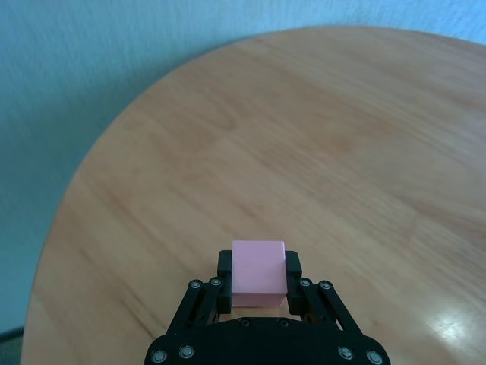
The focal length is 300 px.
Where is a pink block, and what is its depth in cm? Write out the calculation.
Pixel: (259, 277)
Edge pixels: (259, 241), (259, 306)
Size in pixels = 306 - 241 = 65 px
Actual size ~ 3.5 cm
Depth = focal length * actual size / size in pixels = 300 * 3.5 / 65 = 16.2 cm
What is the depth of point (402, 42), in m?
0.377
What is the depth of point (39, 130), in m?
0.382
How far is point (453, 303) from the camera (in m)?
0.188
